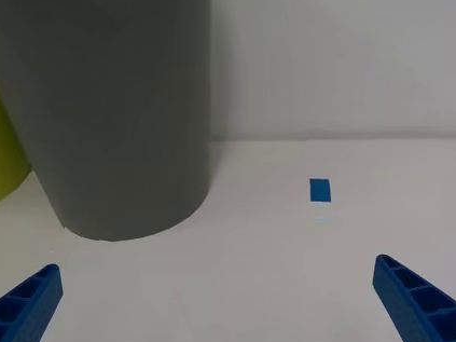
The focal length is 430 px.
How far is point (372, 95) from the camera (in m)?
0.476
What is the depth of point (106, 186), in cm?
33.6
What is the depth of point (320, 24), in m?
0.439
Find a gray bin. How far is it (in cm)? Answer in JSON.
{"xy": [111, 95], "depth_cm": 29.4}
